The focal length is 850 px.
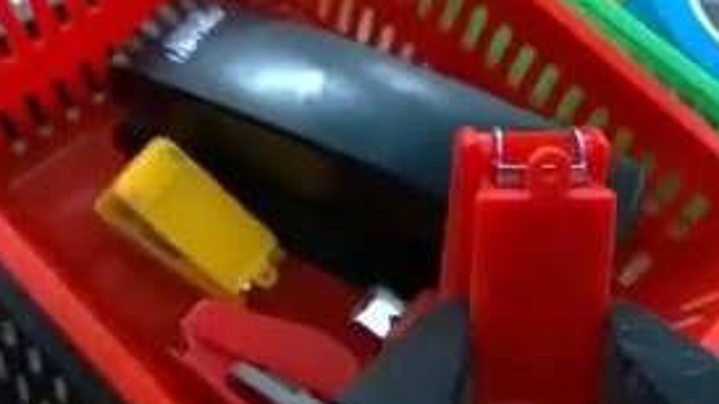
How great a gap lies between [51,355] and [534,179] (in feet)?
0.283

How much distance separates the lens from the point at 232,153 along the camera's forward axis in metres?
0.181

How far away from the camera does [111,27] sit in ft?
0.631

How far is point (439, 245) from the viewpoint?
168 mm

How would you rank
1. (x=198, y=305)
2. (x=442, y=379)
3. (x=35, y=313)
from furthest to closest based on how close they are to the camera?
(x=198, y=305), (x=35, y=313), (x=442, y=379)

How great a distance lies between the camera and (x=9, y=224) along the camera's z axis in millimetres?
143

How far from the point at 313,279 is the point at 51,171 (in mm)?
64

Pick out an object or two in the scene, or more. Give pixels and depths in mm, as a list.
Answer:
- red stapler (531, 263): 92 mm

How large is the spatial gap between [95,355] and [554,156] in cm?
7.9

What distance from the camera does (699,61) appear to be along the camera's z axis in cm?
16.4

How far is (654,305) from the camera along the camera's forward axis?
175 mm

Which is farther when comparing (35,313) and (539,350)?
(35,313)

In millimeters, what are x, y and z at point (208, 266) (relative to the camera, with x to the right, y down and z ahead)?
(-31, 13, 181)

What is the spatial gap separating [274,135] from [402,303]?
0.043 metres

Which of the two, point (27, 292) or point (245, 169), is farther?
point (245, 169)

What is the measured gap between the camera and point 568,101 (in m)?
0.175

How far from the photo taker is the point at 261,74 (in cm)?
17.0

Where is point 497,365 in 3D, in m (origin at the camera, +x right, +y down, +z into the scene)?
(0.016, 0.019, 0.095)
